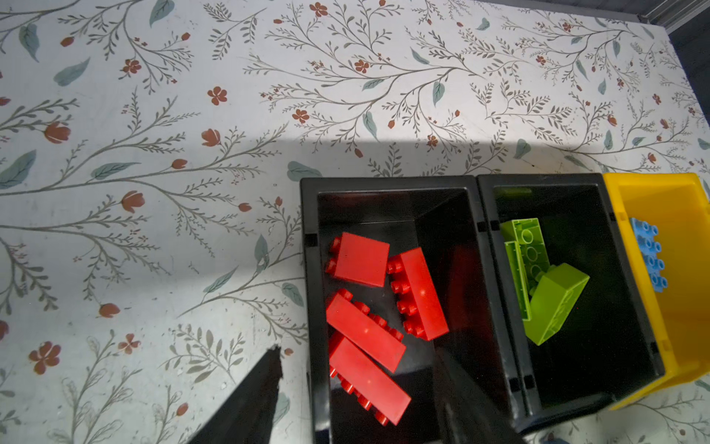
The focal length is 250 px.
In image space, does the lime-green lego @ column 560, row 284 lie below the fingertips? No.
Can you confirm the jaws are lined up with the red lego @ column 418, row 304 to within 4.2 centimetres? No.
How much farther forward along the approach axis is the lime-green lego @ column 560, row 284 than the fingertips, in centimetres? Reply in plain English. To be level with the lime-green lego @ column 560, row 284, the gripper must still advance 9.0 centimetres.
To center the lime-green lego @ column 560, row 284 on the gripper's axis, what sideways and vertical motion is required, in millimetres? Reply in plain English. To line the gripper up with the lime-green lego @ column 560, row 284 in its own frame, it should move 160 millimetres to the right and 40 millimetres down.
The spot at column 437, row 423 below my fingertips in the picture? Yes.
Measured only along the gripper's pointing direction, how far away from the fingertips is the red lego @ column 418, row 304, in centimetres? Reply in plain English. Looking down the gripper's axis, the fingertips are behind the red lego @ column 418, row 304 by 8.0 centimetres.
